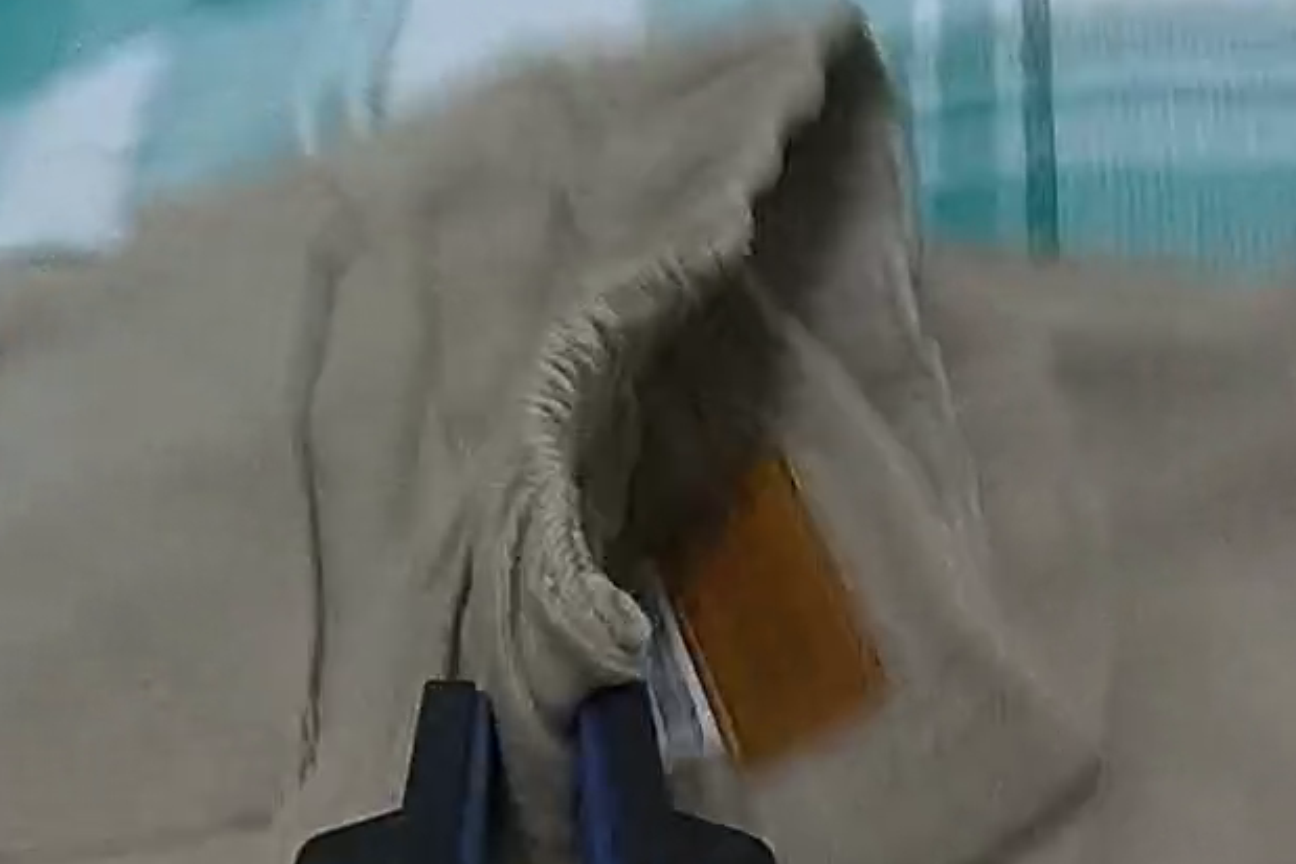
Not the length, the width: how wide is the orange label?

2.3 cm.

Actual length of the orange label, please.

3.4 cm.

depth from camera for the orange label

17.0 cm.

